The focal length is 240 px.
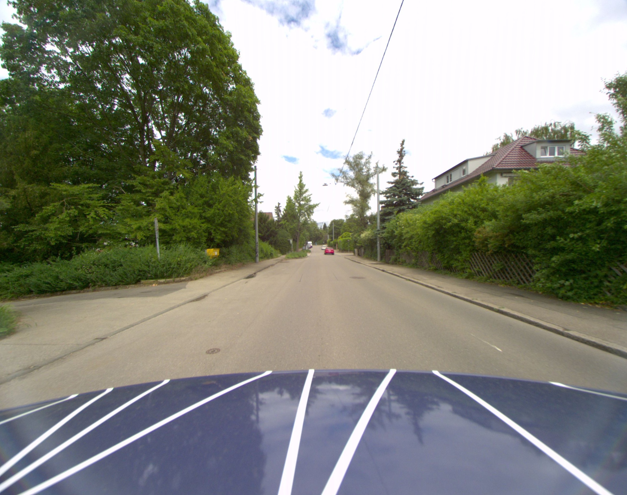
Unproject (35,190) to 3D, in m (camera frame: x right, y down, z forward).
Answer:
(-12.66, -2.60, 10.94)

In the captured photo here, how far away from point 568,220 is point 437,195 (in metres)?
23.7

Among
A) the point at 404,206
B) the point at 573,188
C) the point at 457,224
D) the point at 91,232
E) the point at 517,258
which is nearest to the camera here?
the point at 573,188

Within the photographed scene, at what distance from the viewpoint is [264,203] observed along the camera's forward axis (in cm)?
1593

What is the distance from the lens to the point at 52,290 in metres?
10.1

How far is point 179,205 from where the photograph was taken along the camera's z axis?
1281cm

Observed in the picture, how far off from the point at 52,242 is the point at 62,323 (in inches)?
314

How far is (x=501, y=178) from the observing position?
18945mm

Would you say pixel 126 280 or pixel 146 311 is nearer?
pixel 146 311

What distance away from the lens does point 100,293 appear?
10.2 m

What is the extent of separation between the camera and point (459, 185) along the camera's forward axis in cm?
2298

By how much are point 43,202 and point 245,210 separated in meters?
9.56

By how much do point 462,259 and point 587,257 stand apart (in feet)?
17.0

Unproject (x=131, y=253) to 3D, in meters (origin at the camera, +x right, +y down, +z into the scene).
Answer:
(-8.30, 0.26, 10.96)

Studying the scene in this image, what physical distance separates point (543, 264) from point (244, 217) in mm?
14446

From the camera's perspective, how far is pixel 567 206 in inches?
227

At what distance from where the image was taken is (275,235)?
35.9m

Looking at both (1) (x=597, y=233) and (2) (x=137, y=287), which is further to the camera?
(2) (x=137, y=287)

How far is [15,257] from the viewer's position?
1145 cm

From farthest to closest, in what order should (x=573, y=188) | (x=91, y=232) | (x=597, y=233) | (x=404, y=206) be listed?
1. (x=404, y=206)
2. (x=91, y=232)
3. (x=573, y=188)
4. (x=597, y=233)

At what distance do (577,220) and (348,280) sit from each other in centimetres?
783

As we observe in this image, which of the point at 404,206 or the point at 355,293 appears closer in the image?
the point at 355,293

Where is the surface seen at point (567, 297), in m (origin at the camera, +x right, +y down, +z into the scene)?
(6.21, 1.23, 5.93)
